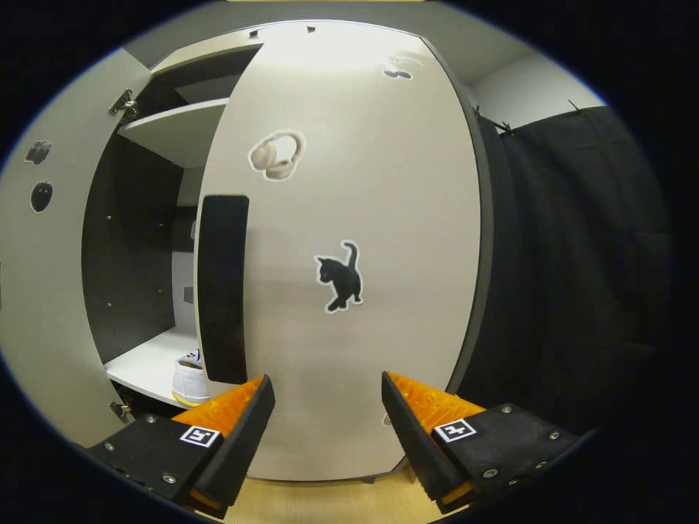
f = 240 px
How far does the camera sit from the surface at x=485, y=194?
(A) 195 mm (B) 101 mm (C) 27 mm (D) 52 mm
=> A
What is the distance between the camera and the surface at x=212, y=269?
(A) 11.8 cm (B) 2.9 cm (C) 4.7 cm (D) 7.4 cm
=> A
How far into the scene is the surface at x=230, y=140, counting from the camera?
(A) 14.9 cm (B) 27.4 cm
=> A
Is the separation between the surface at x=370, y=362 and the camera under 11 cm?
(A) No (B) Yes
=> A
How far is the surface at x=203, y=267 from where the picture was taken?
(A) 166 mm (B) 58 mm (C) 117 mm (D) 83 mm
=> C
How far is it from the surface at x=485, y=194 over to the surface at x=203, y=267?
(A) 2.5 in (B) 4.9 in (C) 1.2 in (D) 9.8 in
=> D
